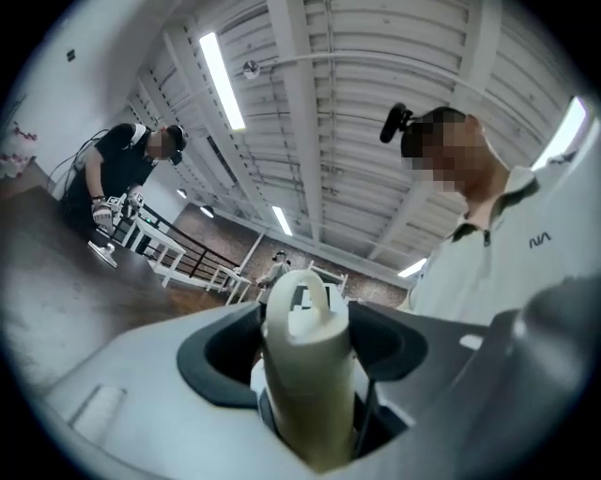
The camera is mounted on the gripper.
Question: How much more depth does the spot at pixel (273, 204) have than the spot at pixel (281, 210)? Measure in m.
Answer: 1.16 meters

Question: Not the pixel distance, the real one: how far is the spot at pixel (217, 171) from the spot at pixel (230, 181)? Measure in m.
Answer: 0.41 meters

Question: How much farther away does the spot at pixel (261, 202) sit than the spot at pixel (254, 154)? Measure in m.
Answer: 1.47 meters

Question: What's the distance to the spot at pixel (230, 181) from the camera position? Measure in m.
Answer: 3.16 meters

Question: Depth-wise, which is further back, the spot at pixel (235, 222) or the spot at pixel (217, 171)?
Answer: the spot at pixel (235, 222)

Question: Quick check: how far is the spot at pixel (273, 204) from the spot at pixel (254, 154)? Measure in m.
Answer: 1.63 meters

